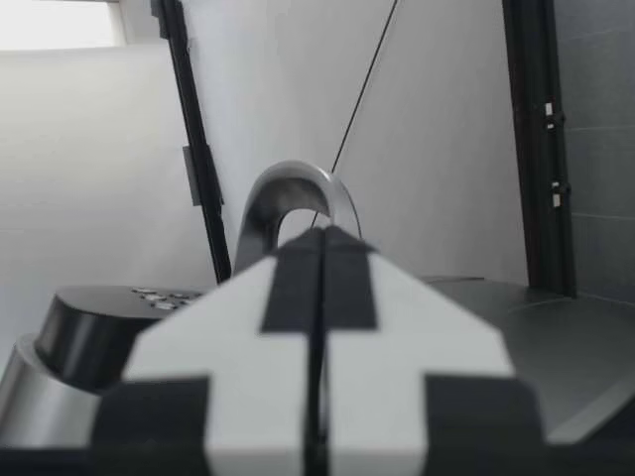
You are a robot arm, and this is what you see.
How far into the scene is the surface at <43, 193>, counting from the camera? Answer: It's roughly 33.1 in from the lens.
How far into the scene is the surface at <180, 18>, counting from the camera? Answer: It's roughly 29.9 in from the lens.
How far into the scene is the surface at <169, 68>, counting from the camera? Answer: It's roughly 31.4 in from the lens.
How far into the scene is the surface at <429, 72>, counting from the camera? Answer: It's roughly 17.9 in from the lens.
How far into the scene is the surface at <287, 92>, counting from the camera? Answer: It's roughly 24.4 in from the lens.
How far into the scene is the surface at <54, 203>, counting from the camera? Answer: It's roughly 33.2 in from the lens.
